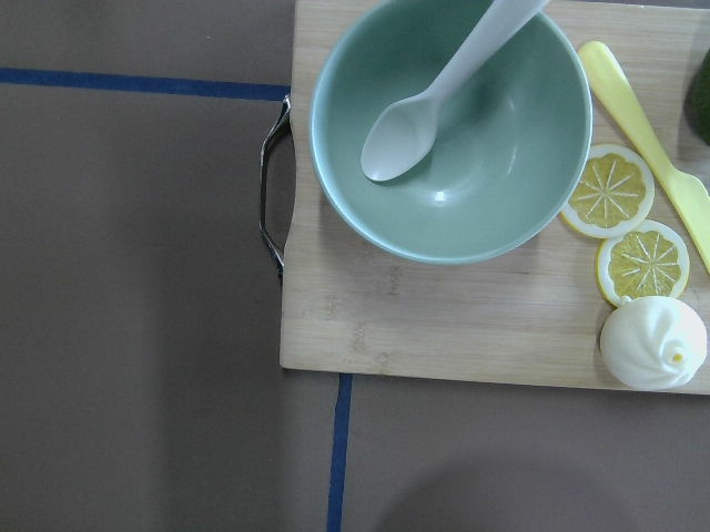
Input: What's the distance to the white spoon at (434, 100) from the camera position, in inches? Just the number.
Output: 10.6
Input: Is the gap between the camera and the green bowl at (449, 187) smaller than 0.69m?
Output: Yes
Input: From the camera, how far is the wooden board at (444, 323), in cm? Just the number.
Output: 33.2
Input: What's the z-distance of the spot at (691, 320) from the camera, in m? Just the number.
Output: 0.302
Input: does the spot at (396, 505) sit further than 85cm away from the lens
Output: No
